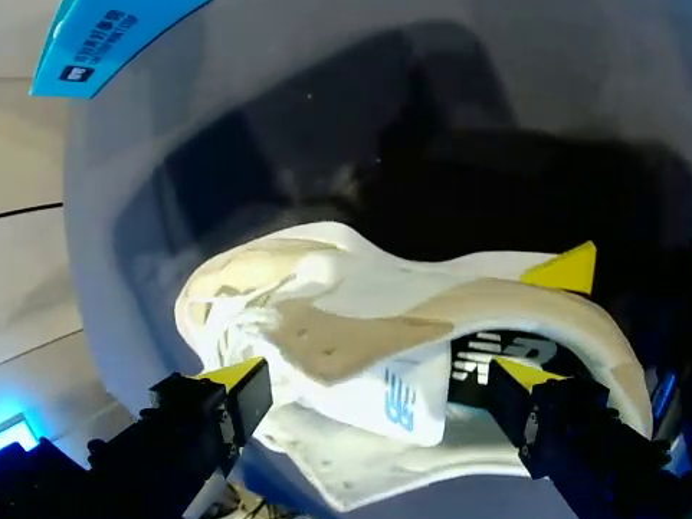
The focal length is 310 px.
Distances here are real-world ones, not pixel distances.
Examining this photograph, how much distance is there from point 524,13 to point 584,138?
0.091m

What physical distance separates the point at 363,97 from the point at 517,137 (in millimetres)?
99

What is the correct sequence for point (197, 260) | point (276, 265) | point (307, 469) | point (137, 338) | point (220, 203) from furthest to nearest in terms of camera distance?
point (137, 338)
point (197, 260)
point (220, 203)
point (276, 265)
point (307, 469)

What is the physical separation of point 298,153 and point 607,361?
0.685ft

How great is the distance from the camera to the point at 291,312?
0.117 m

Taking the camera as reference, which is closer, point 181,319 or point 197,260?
point 181,319

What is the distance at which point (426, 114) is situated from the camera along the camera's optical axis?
0.162 meters

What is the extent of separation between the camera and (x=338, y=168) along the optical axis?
191mm

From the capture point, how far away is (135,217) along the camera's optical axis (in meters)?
0.306

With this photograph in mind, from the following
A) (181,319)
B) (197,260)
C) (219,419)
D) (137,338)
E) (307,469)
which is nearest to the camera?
(219,419)

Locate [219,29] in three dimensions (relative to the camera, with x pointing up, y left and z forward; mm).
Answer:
(212, 128, 208)

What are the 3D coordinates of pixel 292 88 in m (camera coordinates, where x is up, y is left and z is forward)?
(0.122, 0.041, 0.192)

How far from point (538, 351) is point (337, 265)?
112mm

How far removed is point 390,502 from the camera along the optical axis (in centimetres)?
24.6

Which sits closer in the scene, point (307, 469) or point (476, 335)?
point (307, 469)

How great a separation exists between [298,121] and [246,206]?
7.7 centimetres

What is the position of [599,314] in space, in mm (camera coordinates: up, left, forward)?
(-23, -99, 88)

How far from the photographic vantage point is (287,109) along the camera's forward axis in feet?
0.647

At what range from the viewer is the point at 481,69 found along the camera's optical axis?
14.2 cm

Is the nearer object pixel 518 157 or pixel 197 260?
pixel 518 157

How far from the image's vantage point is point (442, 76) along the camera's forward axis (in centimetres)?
15.2

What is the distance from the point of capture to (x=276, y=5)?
0.182 m

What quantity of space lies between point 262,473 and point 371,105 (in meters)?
0.428
